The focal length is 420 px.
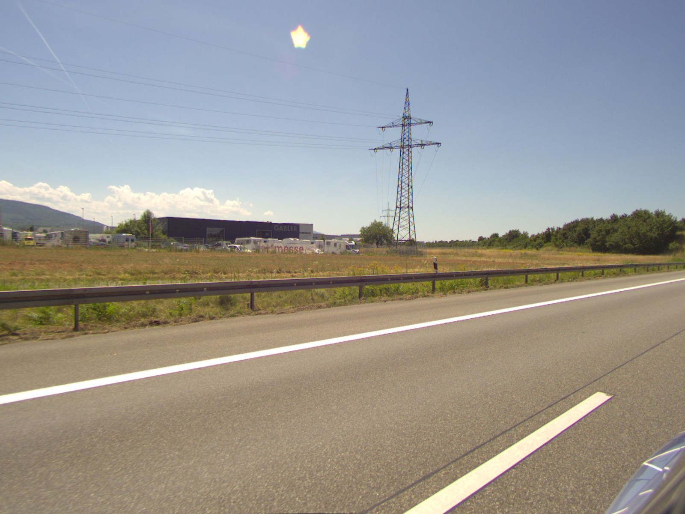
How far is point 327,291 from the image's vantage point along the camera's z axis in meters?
15.8

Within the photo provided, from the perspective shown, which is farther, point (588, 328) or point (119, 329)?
point (588, 328)

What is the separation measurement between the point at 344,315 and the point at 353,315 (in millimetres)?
234

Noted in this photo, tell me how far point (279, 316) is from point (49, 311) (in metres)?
5.62

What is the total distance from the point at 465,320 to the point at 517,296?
5867 mm

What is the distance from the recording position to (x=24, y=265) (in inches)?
593

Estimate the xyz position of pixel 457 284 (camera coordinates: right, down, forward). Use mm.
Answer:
(5312, 1207, 20080)

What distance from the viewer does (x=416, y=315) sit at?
32.9 feet

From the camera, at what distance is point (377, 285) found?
16539 millimetres

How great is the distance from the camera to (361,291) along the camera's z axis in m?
13.6

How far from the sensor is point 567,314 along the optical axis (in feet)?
34.4

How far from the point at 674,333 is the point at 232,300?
1082cm

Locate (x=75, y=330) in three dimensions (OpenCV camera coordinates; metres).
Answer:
(-4.87, 1.29, 7.47)

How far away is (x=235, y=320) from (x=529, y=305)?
26.6 ft

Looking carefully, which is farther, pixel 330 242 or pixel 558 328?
pixel 330 242

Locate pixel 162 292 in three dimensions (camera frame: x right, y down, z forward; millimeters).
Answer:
(-3923, 742, 9018)

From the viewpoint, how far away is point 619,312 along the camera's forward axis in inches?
431

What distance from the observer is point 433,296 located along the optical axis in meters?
14.5

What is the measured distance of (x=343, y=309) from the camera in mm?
11052

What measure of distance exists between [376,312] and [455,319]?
6.00 ft

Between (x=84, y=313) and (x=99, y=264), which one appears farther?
(x=99, y=264)

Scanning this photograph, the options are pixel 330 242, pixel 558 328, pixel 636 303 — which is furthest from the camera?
pixel 330 242

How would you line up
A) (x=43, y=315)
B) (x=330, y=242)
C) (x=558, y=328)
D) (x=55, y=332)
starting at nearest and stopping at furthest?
1. (x=55, y=332)
2. (x=558, y=328)
3. (x=43, y=315)
4. (x=330, y=242)
